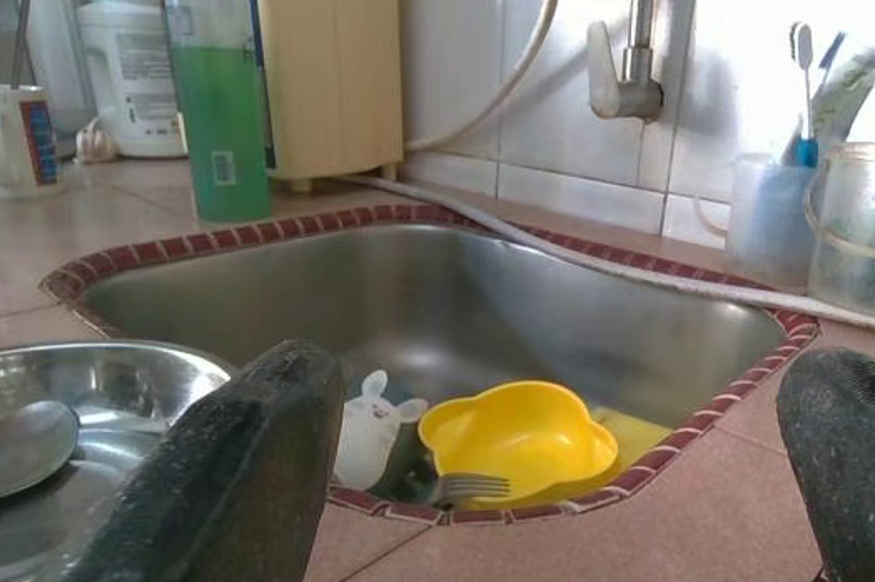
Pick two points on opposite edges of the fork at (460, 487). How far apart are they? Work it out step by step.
Physical size ≈ 4.8 cm
Edges: (433, 493), (505, 478)
Size in the image = sqrt((505 - 433)^2 + (493 - 478)^2) = 74 px
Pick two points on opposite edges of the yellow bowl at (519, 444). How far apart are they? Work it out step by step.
Physical size ≈ 11.2 cm
Edges: (437, 470), (595, 422)
Size in the image = sqrt((595 - 437)^2 + (470 - 422)^2) = 165 px
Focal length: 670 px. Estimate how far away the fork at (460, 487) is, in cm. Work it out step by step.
Distance = focal length * physical size / size in the image = 670 * 4.8 / 74 = 43.5 cm
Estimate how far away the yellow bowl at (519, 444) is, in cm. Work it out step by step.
Distance = focal length * physical size / size in the image = 670 * 11.2 / 165 = 45.5 cm
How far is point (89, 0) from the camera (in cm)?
78.3
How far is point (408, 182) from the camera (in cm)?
75.0
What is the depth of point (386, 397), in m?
0.48
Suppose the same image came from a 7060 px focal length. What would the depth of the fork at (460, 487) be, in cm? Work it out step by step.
Distance = focal length * physical size / size in the image = 7060 * 4.8 / 74 = 457.9 cm
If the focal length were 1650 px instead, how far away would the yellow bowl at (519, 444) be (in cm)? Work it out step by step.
Distance = focal length * physical size / size in the image = 1650 * 11.2 / 165 = 112.0 cm
